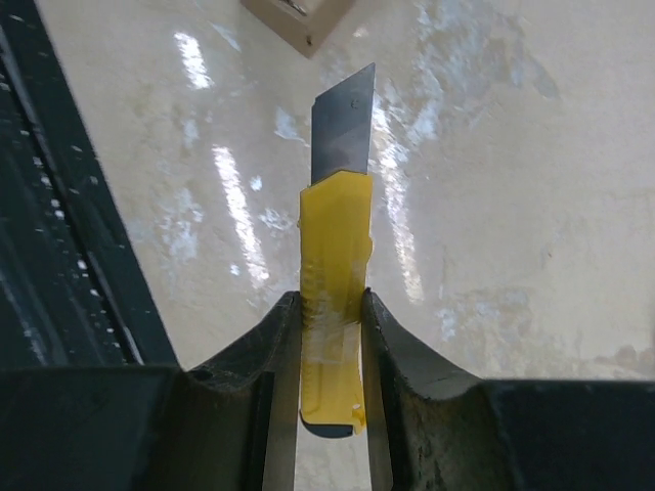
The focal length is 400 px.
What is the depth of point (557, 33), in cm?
28.0
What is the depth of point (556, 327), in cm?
33.7
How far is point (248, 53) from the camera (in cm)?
27.9
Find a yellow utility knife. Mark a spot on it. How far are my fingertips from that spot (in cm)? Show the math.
Where the fingertips would meet: pixel (331, 300), depth ≈ 14.9 cm
Yellow utility knife: pixel (335, 205), depth ≈ 12.5 cm
Ahead = object depth - fingertip depth = 12.5 - 14.9 = -2.4 cm
Right of the fingertips ≈ 0.1 cm
Down from the fingertips ≈ -3.2 cm
Distance = √(ahead² + right² + down²) = √((-2.4)² + 0.1² + (-3.2)²) = 4.0 cm
